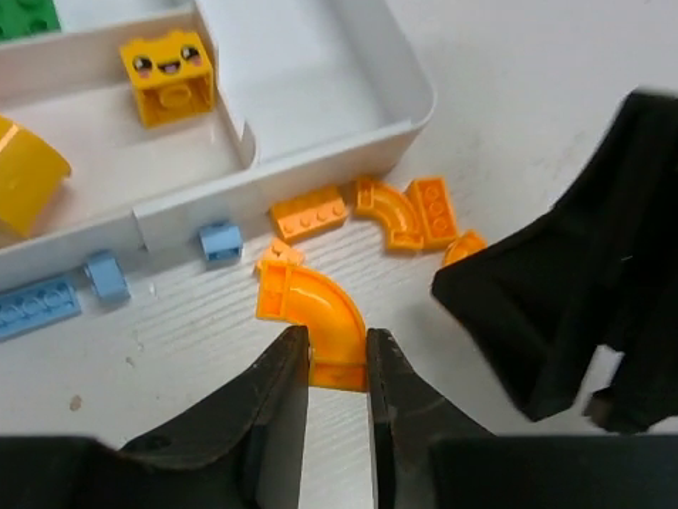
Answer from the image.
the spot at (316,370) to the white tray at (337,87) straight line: 18 cm
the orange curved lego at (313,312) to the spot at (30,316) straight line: 13 cm
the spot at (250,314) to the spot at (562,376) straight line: 13 cm
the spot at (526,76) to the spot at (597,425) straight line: 22 cm
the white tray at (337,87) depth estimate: 29 cm
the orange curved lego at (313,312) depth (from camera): 15 cm
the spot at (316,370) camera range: 15 cm
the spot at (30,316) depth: 22 cm
